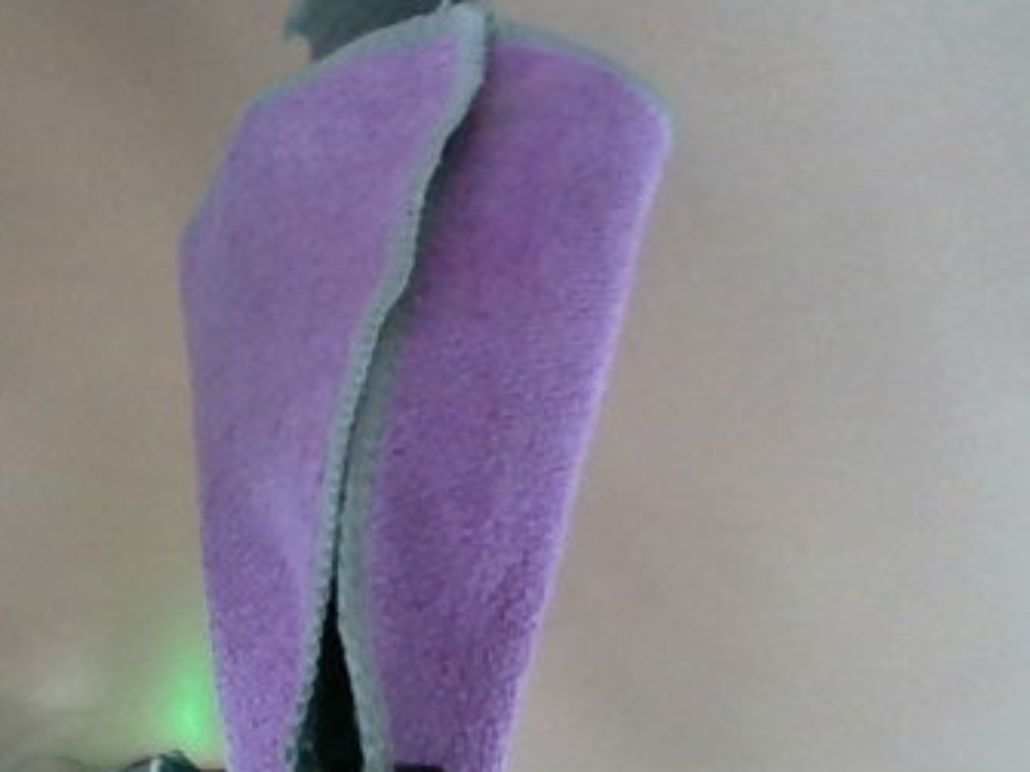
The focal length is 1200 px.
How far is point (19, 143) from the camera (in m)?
0.474
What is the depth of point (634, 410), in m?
0.614
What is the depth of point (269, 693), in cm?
17.4
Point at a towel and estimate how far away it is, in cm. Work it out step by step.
Position in the image: (407, 253)
Edges: (194, 370), (580, 472)
Apparent span = √((580 − 194)² + (472 − 370)²) = 399 px
Actual span ≈ 7.0 cm
Depth = focal length × actual span / apparent span = 1200 × 7.0 / 399 = 21.1 cm
